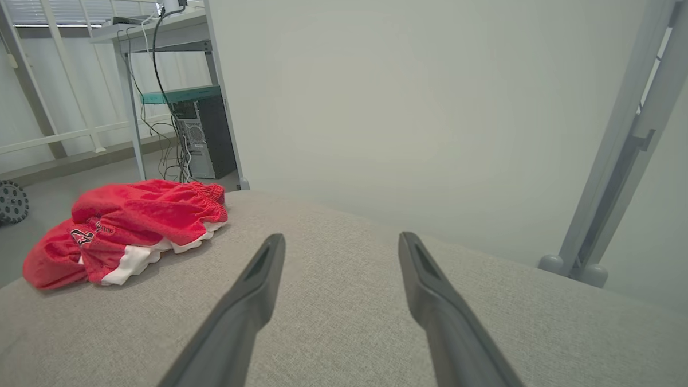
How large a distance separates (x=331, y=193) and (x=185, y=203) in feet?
1.524

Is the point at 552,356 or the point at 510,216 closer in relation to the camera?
the point at 552,356

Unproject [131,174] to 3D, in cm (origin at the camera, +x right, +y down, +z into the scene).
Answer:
(-133.7, -11.8, 173.1)

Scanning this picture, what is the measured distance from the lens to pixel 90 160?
1887 millimetres

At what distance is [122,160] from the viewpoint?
2006 mm

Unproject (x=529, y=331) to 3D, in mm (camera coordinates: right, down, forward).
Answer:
(166, 124, 254)

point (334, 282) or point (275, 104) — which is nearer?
point (334, 282)

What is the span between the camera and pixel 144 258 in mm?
323

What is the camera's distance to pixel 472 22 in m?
0.493

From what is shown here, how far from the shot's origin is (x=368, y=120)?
66.4 centimetres

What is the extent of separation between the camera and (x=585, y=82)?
0.440 meters

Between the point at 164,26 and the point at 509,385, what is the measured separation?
1.177m

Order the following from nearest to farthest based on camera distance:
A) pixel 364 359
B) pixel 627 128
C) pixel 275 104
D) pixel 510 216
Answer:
1. pixel 364 359
2. pixel 627 128
3. pixel 510 216
4. pixel 275 104

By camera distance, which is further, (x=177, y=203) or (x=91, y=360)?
(x=177, y=203)

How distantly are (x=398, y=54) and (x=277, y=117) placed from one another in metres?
0.388

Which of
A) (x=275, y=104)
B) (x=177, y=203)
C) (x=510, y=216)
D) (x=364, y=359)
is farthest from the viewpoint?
(x=275, y=104)

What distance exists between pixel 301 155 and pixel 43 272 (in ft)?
1.940

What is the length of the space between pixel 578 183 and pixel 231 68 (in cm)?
89.2

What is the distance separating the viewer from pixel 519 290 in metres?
0.306

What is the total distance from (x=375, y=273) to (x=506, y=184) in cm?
37.7

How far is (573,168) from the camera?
1.601ft

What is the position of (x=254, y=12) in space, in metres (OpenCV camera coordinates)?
(-0.232, -0.470, 0.723)

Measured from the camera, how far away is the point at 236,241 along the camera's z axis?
15.56 inches
